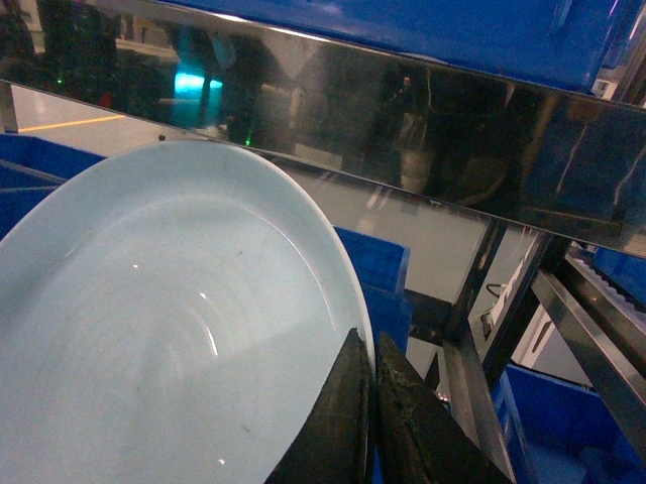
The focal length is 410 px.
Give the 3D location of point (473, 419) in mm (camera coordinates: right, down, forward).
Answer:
(230, 273, 645)

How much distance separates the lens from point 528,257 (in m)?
0.835

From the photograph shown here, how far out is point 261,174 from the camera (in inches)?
5.01

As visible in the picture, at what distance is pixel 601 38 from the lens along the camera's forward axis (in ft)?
0.458

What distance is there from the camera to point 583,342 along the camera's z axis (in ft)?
1.832

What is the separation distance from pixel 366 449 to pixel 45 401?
0.424ft

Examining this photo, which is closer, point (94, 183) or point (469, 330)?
point (94, 183)

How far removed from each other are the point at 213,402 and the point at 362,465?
0.220ft

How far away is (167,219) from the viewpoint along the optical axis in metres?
0.155

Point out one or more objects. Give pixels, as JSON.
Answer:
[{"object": "reflective steel rail", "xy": [404, 132]}]

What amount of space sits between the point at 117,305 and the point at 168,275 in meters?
0.024

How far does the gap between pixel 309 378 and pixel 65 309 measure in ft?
0.356

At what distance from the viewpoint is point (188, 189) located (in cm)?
15.0

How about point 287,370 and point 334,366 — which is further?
point 287,370

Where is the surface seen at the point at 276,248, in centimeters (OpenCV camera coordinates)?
(-1.8, 0.0, 13.2)

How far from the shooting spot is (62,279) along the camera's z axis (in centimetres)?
16.3

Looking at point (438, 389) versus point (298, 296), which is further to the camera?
point (438, 389)

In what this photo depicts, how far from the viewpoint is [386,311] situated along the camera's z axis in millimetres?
537
